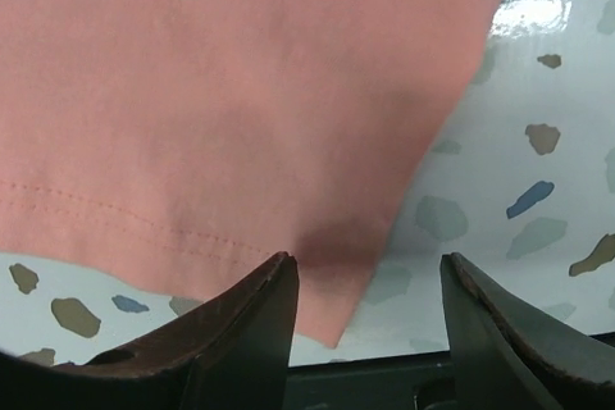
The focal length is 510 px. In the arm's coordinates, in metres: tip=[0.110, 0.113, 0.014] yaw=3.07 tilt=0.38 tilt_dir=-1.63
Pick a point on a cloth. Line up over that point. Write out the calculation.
Cloth: pixel (210, 80)
Spot straight below the gripper: (368, 245)
Gap right in the picture ≈ -0.041 m
Gap up in the picture ≈ 0.053 m
Picture right, in the arm's axes = (cos(yaw), sin(yaw)) = (cos(3.07), sin(3.07)) = (-0.997, 0.072)
Picture up, in the arm's axes = (-sin(yaw), cos(yaw)) = (-0.072, -0.997)
Move = gap right × picture right + gap up × picture up = -0.041 × (-0.997, 0.072) + 0.053 × (-0.072, -0.997) = (0.037, -0.056) m
Target = tip + move = (0.110, 0.113) + (0.037, -0.056) = (0.147, 0.057) m
Distance to move = √(0.037² + (-0.056)²) = 0.067 m
Lined up to begin with (within 0.02 m)? 0.067 ≥ 0.02, so no
